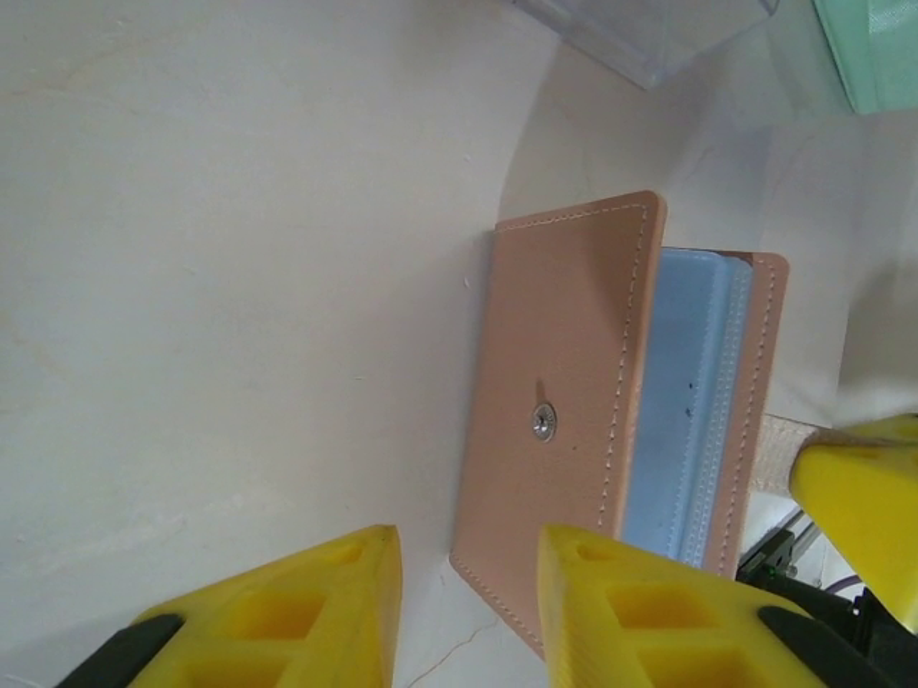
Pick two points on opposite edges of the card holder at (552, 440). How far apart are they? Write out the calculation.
Real size: about 7.6 cm
Opposite edges: (472, 405), (755, 443)
Apparent size = sqrt((755 - 472)^2 + (443 - 405)^2) = 286 px
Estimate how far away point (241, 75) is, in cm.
11.3
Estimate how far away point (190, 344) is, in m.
0.113
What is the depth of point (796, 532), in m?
0.519
